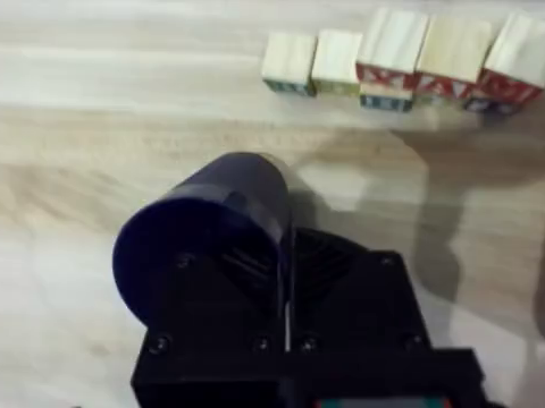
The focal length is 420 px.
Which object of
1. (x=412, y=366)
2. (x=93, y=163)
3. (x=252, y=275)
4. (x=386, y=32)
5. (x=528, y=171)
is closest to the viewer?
(x=412, y=366)

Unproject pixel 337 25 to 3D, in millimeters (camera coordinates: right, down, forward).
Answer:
(43, -119, 274)

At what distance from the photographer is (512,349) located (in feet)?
0.794

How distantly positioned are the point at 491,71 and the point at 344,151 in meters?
0.097

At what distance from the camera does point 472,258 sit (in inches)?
9.78

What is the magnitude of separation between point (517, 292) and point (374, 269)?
0.146 m

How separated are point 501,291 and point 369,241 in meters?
0.082

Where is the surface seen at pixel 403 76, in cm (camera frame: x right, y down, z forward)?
(6.8, -6.6, 21.2)

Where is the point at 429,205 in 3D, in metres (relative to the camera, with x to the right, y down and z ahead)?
(0.097, 0.001, 0.255)

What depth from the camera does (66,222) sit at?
309 millimetres

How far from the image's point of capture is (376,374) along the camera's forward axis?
0.107m

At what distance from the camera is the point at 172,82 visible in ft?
0.975

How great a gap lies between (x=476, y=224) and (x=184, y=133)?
20.0cm

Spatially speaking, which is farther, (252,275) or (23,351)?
(23,351)

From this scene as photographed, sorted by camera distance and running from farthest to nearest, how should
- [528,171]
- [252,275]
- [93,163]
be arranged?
[93,163] > [528,171] > [252,275]

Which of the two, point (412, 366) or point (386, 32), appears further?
point (386, 32)

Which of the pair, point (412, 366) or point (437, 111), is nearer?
point (412, 366)

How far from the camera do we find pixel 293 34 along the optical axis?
24.9 cm

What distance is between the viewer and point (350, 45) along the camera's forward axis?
0.781 ft

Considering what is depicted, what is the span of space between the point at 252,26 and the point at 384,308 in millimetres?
225

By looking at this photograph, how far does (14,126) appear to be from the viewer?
32.4 cm

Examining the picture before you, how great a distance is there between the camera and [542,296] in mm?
240
